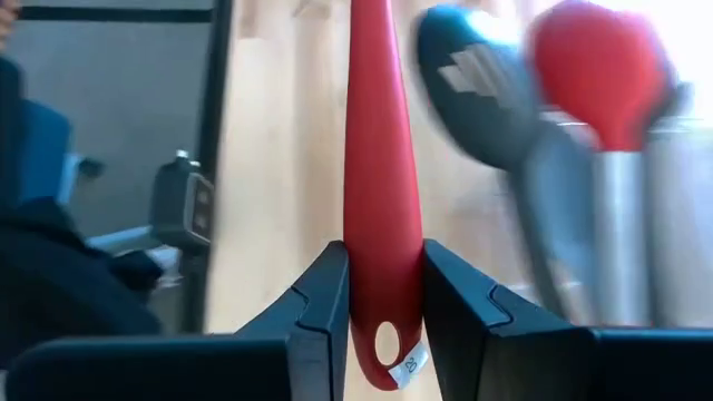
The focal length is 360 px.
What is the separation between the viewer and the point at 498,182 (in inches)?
11.98

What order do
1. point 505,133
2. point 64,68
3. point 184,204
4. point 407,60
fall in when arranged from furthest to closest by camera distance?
point 64,68, point 407,60, point 184,204, point 505,133

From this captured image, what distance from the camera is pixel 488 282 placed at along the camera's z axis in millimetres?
77

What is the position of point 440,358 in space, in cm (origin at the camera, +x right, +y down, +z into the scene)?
(2.0, 3.8, 8.5)

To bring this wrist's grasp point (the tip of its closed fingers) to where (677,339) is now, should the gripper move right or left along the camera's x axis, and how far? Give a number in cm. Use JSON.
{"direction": "right", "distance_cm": 2.1}

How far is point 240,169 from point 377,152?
0.728 feet

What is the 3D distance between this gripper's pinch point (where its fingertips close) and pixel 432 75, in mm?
128

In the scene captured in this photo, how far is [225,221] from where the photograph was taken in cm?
28.0

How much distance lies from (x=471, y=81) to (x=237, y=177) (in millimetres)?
192

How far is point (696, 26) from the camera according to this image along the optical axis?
1.242ft

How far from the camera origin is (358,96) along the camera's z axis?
0.102m

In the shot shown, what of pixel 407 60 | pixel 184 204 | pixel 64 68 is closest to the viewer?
pixel 184 204

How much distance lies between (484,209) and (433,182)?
4.6 cm

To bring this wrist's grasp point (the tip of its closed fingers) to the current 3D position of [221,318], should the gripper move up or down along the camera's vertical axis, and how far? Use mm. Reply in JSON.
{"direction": "down", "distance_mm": 67}

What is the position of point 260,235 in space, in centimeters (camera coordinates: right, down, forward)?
(-7.3, 2.9, 27.8)

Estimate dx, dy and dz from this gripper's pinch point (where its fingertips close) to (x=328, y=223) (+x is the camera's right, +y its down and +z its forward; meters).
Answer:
(-0.031, 0.002, 0.176)

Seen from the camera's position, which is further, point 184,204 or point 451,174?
point 451,174

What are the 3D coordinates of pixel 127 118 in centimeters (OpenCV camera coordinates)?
(-63.6, -22.0, 100.9)

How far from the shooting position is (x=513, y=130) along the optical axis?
0.189 metres

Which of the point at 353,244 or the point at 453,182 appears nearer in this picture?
the point at 353,244

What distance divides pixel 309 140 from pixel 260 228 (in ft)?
0.278

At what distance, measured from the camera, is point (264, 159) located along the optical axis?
300mm

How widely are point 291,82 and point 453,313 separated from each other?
0.959 ft

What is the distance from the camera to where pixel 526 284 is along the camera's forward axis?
0.277 m

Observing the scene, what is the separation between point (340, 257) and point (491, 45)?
15.8cm

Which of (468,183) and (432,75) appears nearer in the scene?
(432,75)

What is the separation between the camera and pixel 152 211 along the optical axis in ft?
0.751
